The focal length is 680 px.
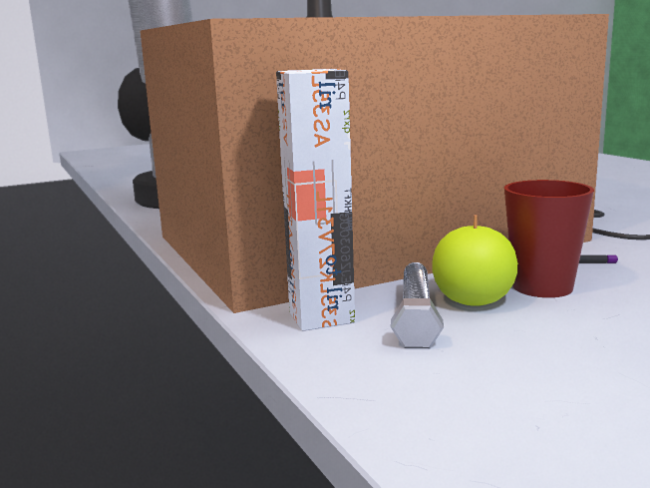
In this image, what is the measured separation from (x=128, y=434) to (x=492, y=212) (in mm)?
1244

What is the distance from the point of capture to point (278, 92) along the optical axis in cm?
47.9

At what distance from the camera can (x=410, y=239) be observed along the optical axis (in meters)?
0.59

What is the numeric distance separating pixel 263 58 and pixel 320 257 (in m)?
0.15

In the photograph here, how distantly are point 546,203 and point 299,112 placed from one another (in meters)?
0.20

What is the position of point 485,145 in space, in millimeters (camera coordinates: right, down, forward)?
(142, -88, 599)

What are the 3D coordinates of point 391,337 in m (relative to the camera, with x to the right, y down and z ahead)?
(0.047, 0.066, 0.479)

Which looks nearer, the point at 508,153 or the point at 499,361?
the point at 499,361

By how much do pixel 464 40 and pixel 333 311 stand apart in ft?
0.83

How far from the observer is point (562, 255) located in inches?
20.70

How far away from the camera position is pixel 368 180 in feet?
1.83

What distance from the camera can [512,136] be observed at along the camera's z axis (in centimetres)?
61.0

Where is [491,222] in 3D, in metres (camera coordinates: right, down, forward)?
(0.155, -0.020, 0.624)

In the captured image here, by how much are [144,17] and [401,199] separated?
0.46m

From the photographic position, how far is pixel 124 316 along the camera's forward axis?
2.30 meters

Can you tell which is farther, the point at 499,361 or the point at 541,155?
the point at 541,155

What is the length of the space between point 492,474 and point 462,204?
319mm

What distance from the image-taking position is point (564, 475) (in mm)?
321

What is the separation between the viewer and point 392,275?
591 millimetres

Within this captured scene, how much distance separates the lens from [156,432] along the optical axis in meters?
1.60
